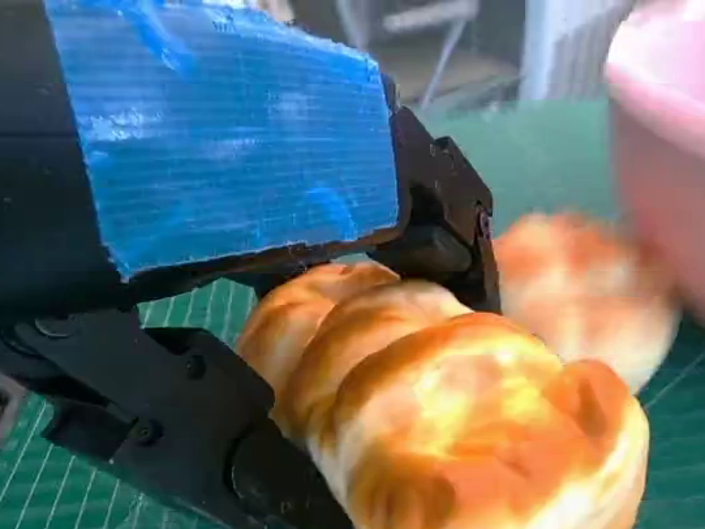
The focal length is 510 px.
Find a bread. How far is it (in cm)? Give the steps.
Location: (584, 287)
Edges: (507, 230), (666, 354)
Span in the image = √((666 − 507)² + (354 − 230)²) = 202 px
Real span ≈ 7.2 cm
Depth = focal length × real span ÷ span in the image = 510 × 7.2 ÷ 202 = 18.2 cm
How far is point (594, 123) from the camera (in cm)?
36.7
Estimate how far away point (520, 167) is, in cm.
32.5
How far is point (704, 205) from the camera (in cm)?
15.3
